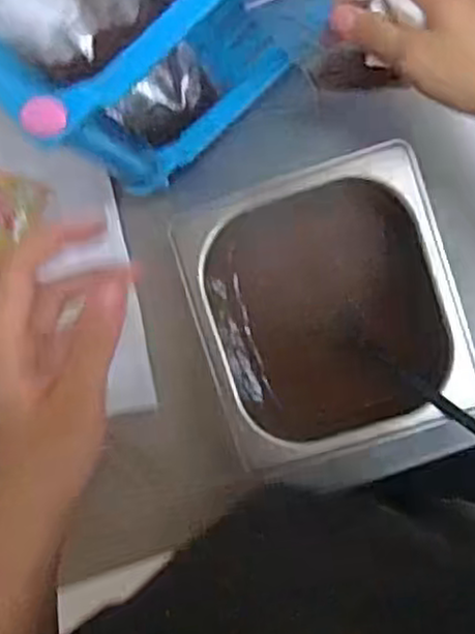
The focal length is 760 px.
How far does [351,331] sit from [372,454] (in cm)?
9.2

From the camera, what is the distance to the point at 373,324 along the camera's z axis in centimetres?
52.8

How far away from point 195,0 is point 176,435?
0.31 m

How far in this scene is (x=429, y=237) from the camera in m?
0.47

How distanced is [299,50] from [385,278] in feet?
0.55

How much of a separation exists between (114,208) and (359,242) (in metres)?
0.19

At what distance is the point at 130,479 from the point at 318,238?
0.24 metres

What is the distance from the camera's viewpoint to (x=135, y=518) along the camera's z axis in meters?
0.59

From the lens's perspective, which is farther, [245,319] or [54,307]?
[245,319]

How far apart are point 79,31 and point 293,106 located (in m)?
0.17

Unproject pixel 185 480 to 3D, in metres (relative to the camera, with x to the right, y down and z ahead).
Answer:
(-0.040, 0.128, 0.591)

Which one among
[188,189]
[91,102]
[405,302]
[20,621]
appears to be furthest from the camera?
[188,189]

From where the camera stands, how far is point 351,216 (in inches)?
20.60

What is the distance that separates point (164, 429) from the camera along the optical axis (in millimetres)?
598

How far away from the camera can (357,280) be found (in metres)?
0.53

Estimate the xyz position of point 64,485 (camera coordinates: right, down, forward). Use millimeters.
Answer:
(-73, 72, 327)

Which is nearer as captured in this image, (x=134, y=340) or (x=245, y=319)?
(x=245, y=319)

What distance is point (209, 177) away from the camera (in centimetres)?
57.5

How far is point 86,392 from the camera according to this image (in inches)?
13.07

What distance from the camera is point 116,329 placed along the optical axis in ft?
1.10

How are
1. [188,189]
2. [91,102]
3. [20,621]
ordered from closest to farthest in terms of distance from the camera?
[20,621]
[91,102]
[188,189]

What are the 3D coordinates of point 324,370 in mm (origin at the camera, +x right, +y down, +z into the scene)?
(62, 39, 538)

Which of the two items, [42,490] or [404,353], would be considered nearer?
[42,490]
